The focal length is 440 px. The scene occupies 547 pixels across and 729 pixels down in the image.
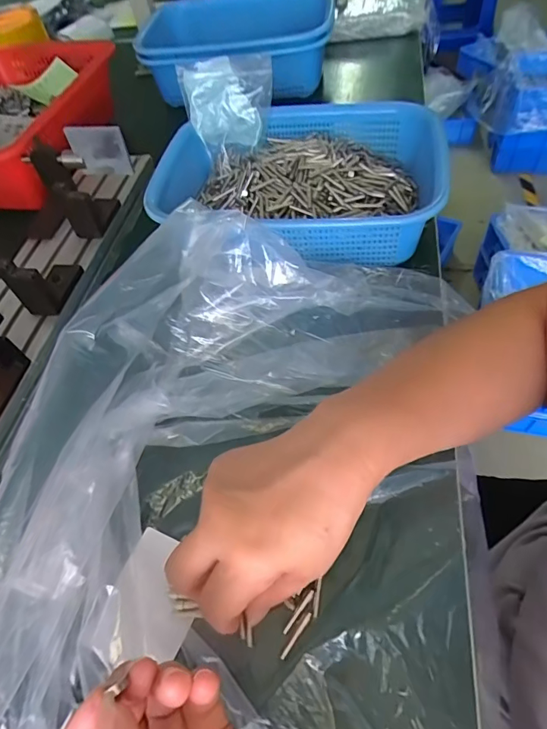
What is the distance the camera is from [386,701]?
23.1 centimetres

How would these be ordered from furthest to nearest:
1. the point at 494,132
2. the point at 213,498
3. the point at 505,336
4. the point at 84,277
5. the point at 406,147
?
1. the point at 494,132
2. the point at 406,147
3. the point at 84,277
4. the point at 505,336
5. the point at 213,498

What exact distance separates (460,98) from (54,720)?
2368 millimetres

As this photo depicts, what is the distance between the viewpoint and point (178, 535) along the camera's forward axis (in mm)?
312

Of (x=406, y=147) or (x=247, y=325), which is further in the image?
(x=406, y=147)

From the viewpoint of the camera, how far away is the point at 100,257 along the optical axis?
468mm

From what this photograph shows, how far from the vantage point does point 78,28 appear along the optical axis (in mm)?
856

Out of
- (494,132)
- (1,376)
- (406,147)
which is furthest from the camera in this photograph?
(494,132)

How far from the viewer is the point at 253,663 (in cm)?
26.2

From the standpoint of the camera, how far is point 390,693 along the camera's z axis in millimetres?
232

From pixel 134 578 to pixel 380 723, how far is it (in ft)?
0.542

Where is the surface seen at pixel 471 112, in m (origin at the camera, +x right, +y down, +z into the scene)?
(0.811, -1.033, 1.816)

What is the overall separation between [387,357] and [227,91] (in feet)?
1.126

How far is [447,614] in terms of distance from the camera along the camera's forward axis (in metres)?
0.258

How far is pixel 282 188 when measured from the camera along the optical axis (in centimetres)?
45.0

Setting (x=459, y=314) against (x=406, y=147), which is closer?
(x=459, y=314)

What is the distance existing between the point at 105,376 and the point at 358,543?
0.637 feet

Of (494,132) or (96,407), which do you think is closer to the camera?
(96,407)

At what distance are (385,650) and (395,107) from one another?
49.0cm

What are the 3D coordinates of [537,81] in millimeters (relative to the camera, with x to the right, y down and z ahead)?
(960, -1029, 1612)

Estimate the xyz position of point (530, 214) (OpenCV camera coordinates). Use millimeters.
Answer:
(730, -425, 1259)

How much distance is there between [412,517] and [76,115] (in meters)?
0.670

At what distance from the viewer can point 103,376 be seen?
0.888ft
